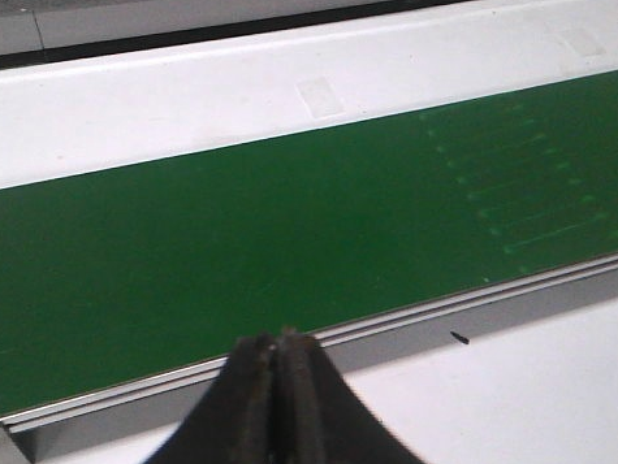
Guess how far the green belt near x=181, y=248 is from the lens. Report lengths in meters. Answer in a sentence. Relative to the camera, the green belt near x=181, y=248 sits at a depth of 0.377 m.
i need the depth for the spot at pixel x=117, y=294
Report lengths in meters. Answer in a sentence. Looking through the camera, the spot at pixel x=117, y=294 is about 0.355 m away.
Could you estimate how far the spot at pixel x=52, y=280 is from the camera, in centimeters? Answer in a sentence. The spot at pixel x=52, y=280 is at a depth of 35.5 cm.
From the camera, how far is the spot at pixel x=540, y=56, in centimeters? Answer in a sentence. The camera sees the spot at pixel x=540, y=56 at a depth of 63.1 cm.
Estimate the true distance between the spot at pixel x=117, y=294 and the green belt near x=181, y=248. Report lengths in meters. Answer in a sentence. The distance separating the spot at pixel x=117, y=294 and the green belt near x=181, y=248 is roughly 0.046 m.
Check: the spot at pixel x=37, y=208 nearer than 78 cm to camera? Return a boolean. true
